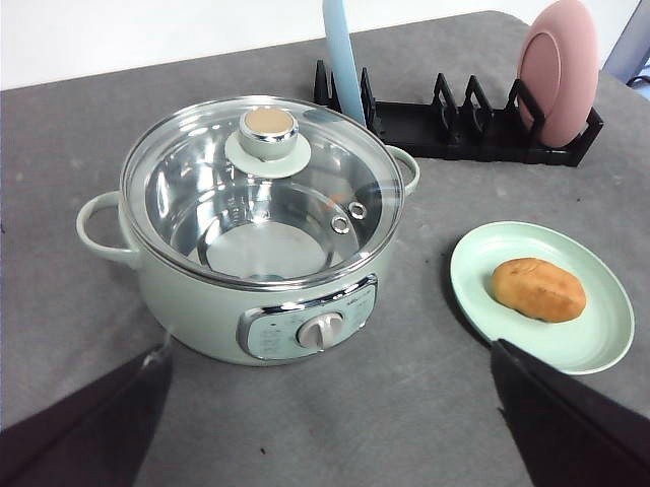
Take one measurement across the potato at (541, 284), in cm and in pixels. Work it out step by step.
Actual span ≈ 6.0 cm
Edge pixels: (527, 314), (551, 264)
Span in the image = √((551 - 527)² + (314 - 264)²) = 55 px
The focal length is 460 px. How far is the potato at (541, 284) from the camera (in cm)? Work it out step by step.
Distance from the camera = focal length · actual span / span in the image = 460 · 6.0 / 55 = 50.2 cm
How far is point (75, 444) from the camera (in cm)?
8.3
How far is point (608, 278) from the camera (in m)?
0.549
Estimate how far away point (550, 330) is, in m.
0.505
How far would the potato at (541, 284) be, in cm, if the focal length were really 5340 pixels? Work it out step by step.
Distance from the camera = focal length · actual span / span in the image = 5340 · 6.0 / 55 = 582.5 cm
